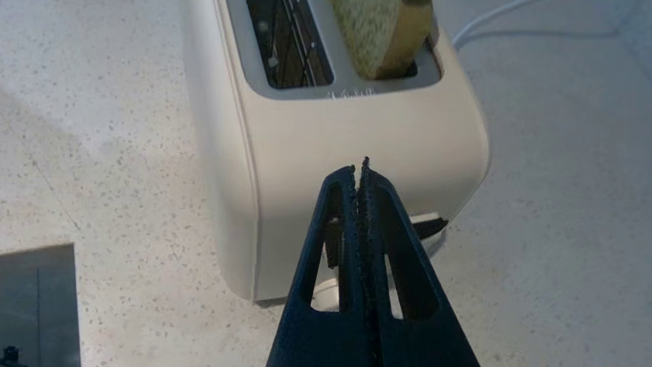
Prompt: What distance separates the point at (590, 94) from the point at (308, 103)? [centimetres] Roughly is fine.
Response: 41 cm

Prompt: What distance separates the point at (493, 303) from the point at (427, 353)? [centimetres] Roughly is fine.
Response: 30 cm

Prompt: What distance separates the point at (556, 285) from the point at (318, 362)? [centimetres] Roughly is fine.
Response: 35 cm

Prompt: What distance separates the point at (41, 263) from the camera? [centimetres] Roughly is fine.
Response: 30 cm

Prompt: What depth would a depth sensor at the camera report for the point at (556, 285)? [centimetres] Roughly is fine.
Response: 36 cm

